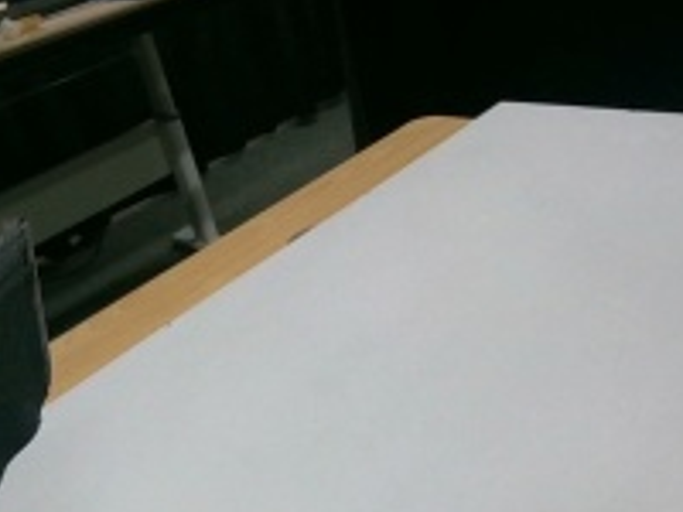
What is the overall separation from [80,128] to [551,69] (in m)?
1.288

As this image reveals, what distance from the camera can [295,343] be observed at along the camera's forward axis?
1.417ft

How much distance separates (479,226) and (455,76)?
120.3cm

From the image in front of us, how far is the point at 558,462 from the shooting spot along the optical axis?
0.315 meters

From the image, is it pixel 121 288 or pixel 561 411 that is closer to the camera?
pixel 561 411

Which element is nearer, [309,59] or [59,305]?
[59,305]

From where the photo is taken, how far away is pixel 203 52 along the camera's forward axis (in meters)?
2.366

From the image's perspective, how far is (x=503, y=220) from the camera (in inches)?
20.03

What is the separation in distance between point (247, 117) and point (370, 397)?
2.254 m

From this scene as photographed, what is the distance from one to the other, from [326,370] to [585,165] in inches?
10.78

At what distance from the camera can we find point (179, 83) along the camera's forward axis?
2.332 meters

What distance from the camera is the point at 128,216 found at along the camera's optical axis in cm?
234.6

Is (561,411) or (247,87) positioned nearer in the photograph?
(561,411)

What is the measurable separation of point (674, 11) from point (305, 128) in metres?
1.614

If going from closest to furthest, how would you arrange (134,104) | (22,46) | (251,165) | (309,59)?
(22,46) < (134,104) < (251,165) < (309,59)

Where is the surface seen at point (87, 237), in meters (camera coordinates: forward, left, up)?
(2.203, 0.759, 0.055)

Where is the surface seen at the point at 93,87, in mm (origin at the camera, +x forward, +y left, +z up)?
(2066, 688, 469)

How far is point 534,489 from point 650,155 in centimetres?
32.9

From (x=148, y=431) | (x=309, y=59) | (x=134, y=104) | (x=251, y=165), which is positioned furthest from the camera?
(x=309, y=59)

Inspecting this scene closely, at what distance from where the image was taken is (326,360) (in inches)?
16.17

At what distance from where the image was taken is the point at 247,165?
8.077ft

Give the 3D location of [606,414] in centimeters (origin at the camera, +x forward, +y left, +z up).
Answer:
(33.3, -11.9, -7.2)

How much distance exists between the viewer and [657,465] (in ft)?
0.991
